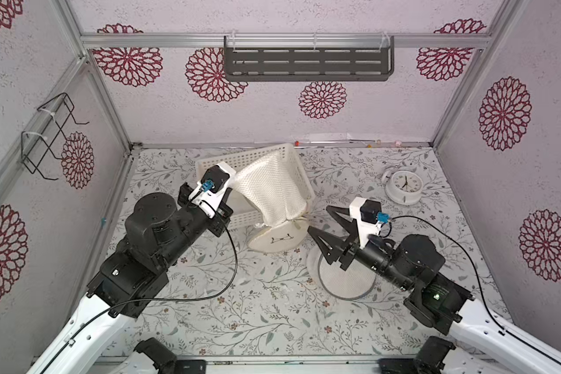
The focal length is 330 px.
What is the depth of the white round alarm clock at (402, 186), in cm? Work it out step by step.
Edge pixels: (402, 169), (402, 204)
Physical size ≈ 12.0 cm
Apparent size = 204 - 169 = 35 px
Depth = focal length * physical size / apparent size = 330 * 12.0 / 35 = 113.1 cm
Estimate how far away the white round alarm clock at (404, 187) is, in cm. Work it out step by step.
Edge pixels: (386, 187), (423, 187)
Physical size ≈ 11.6 cm
Apparent size = 423 - 386 = 37 px
Depth = focal length * physical size / apparent size = 330 * 11.6 / 37 = 103.5 cm
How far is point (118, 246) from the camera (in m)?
0.49
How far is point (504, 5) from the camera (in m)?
0.88
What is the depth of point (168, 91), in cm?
110.2
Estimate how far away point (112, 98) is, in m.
1.11
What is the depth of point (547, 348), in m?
0.46
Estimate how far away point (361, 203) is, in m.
0.57
